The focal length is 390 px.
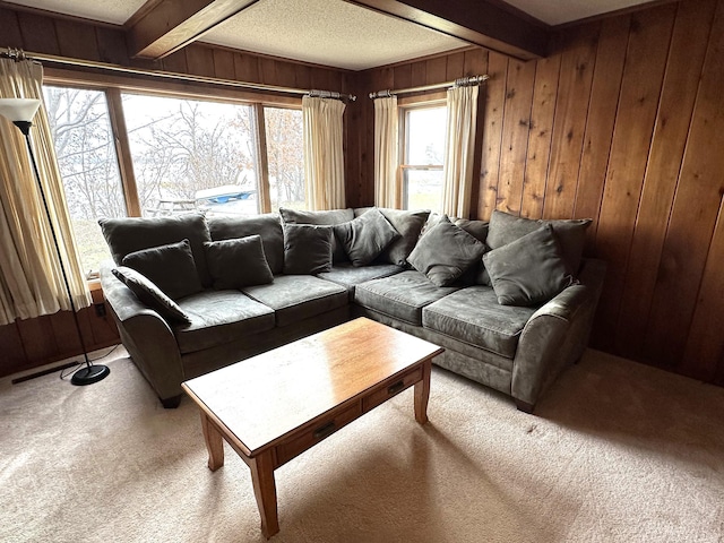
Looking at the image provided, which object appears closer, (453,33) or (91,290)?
(453,33)

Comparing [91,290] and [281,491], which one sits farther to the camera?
[91,290]

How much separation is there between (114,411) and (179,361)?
48 cm

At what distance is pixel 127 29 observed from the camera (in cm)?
265

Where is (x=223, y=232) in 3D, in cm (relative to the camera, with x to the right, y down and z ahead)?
(-111, -31, 307)

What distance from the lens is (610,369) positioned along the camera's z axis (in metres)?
2.63

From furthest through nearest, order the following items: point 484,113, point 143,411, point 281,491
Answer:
point 484,113 → point 143,411 → point 281,491

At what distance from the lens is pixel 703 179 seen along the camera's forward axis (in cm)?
229

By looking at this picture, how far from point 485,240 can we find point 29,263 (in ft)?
10.4

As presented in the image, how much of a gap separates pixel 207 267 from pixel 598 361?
2930mm

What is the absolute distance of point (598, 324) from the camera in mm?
2871

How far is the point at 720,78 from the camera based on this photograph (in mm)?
2158

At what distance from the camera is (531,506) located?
1587 millimetres

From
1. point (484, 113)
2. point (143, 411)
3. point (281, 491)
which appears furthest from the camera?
point (484, 113)

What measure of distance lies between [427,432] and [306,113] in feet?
10.2

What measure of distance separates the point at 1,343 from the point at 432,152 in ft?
12.2

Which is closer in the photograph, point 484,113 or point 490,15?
point 490,15

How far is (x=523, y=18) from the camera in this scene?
8.14ft

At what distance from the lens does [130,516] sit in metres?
1.55

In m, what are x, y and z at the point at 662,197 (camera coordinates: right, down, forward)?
(1.90, -0.47, 2.44)

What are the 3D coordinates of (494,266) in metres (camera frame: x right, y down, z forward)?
(0.92, -0.04, 2.66)

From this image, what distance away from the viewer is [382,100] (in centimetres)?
382

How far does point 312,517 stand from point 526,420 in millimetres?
1258
